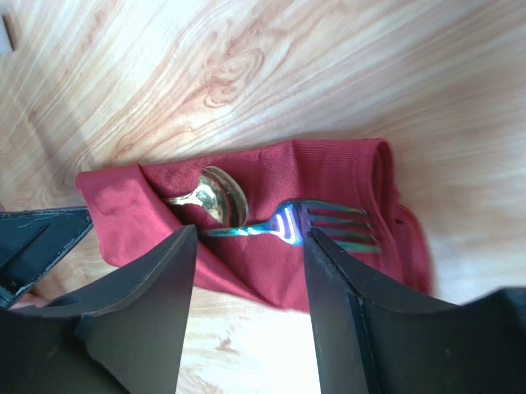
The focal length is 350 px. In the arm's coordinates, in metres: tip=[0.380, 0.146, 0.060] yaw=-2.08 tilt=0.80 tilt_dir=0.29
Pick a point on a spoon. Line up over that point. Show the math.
Spoon: at (219, 195)
Spot straight below the gripper: (274, 220)
Offset right in the image: about -0.030 m
Offset up in the image: about 0.007 m
Image right, in the arm's axes = (cos(yaw), sin(yaw)) = (cos(-2.08), sin(-2.08)) = (-0.487, -0.873)
Image up, in the arm's axes = (-sin(yaw), cos(yaw)) = (0.873, -0.487)
Move = offset right * image right + offset up * image up = -0.030 * (-0.487, -0.873) + 0.007 * (0.873, -0.487) = (0.021, 0.023) m
Goal = tip + move = (0.380, 0.146) + (0.021, 0.023) = (0.401, 0.169) m
Length of the move = sqrt(0.021^2 + 0.023^2) = 0.031 m
Lined up before moving (within 0.02 m)? 0.031 >= 0.02, so no
